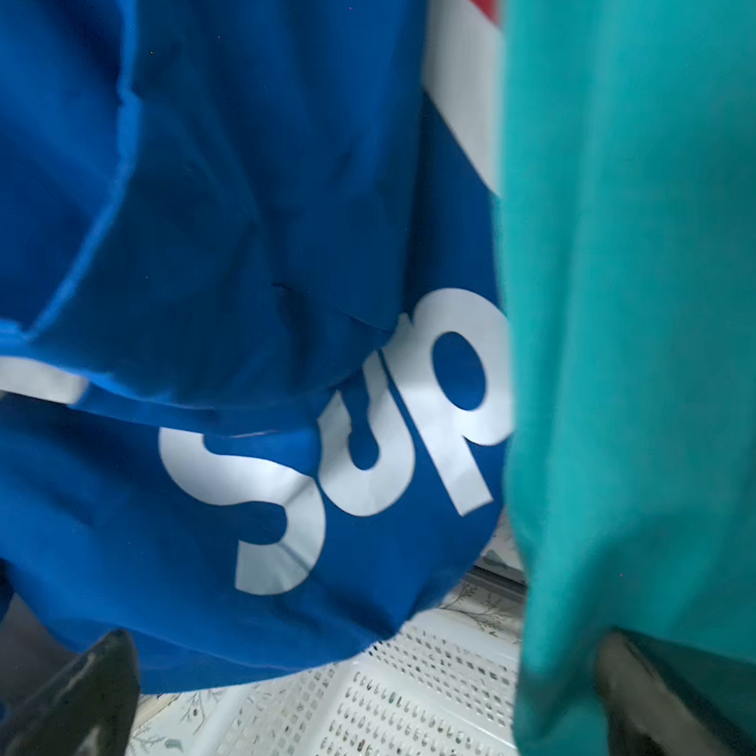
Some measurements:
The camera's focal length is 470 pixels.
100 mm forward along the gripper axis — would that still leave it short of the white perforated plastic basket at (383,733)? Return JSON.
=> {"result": true}
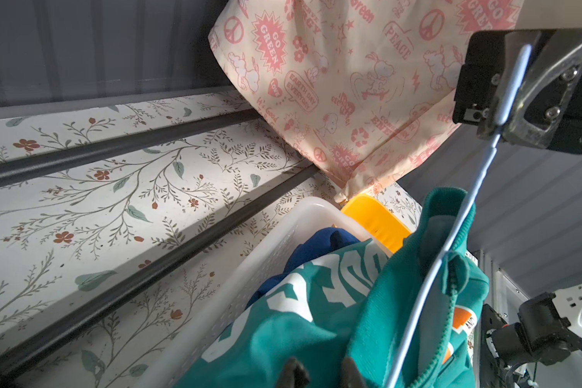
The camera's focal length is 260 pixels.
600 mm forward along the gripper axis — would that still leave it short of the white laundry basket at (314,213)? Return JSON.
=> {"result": false}
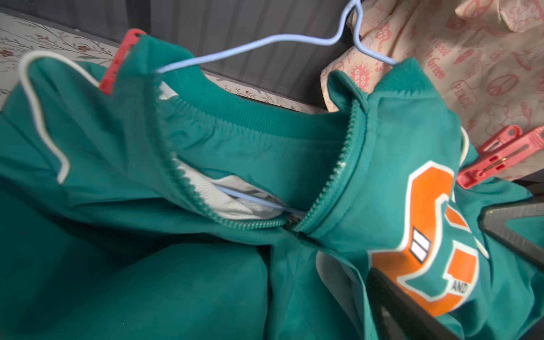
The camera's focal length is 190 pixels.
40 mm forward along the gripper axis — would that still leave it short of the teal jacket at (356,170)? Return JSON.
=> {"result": false}
